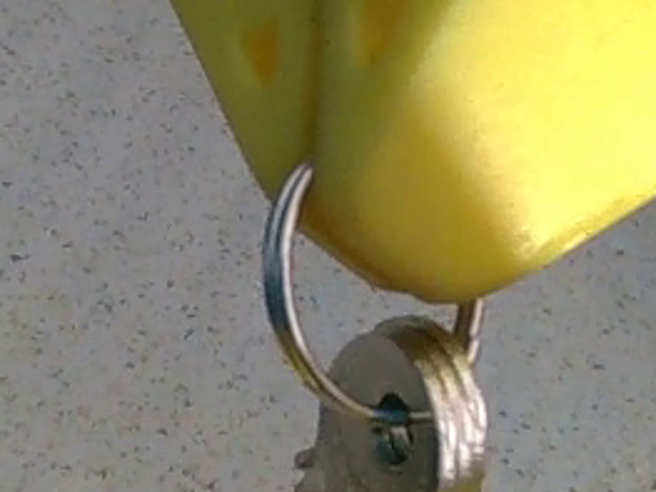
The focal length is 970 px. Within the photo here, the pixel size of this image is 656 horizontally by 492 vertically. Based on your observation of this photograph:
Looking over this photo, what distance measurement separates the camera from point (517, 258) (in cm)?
6.9

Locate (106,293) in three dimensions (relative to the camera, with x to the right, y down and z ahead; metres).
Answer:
(-0.081, 0.017, 0.349)

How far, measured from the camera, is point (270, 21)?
2.84 inches

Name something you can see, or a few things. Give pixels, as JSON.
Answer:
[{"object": "key", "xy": [395, 433]}]

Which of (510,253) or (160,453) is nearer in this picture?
(510,253)

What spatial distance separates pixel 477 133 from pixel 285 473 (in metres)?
0.285

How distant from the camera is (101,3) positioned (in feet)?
1.463

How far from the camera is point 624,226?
494mm

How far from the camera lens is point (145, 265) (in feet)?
1.192

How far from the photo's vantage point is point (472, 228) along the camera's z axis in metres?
0.066

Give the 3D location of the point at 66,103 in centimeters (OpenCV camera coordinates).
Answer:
(-11.0, -6.0, 39.9)

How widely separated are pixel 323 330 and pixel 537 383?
0.094 metres

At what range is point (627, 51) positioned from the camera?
0.062 metres

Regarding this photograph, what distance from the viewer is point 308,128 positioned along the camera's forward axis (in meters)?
0.067

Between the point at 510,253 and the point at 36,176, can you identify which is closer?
the point at 510,253

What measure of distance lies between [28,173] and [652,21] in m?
0.335
